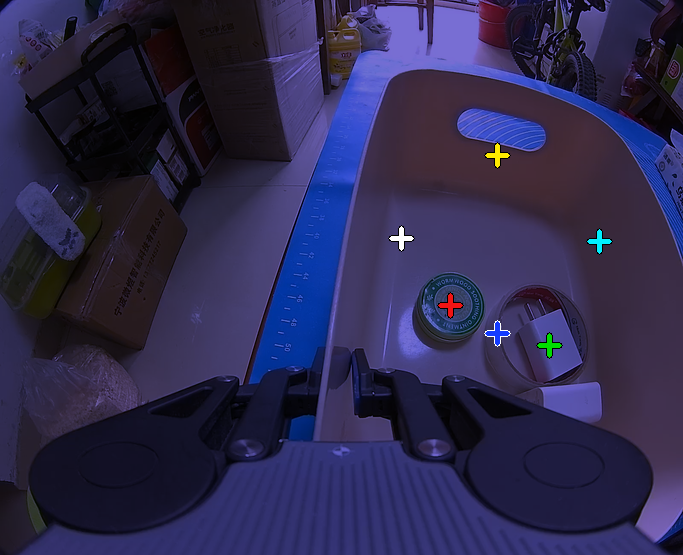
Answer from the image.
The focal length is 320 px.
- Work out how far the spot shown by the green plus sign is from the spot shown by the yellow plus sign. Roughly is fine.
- 0.16 m.
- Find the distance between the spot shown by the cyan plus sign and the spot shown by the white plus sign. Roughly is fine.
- 0.18 m.
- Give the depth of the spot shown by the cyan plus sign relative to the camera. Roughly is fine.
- 0.20 m.
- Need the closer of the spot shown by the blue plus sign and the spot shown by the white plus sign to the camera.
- The spot shown by the blue plus sign.
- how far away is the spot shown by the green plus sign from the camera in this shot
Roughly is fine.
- 0.18 m.
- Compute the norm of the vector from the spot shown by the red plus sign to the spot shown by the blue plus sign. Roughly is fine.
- 0.04 m.
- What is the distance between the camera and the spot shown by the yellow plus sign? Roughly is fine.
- 0.24 m.
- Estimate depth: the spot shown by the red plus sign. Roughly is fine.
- 0.21 m.
